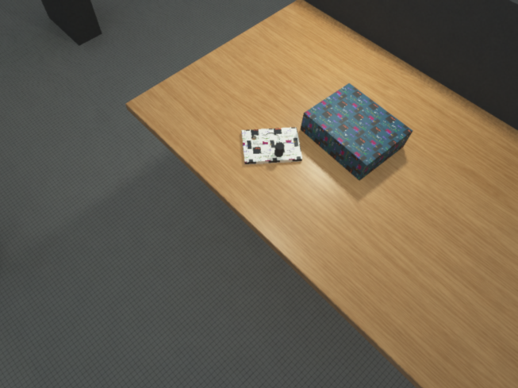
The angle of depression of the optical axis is 58 degrees.
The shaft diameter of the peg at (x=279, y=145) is 1.1 in.
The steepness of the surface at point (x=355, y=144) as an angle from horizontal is 0 degrees.
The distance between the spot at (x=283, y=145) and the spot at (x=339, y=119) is 7.2 in.
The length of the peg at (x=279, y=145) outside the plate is 1.4 in.
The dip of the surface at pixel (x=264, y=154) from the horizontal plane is 0 degrees.
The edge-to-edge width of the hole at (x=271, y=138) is 2.0 in.
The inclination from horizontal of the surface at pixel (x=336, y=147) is 89 degrees.
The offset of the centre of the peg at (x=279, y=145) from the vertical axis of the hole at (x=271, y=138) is 2.4 in.
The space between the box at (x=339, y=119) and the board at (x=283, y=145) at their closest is 0.5 in.
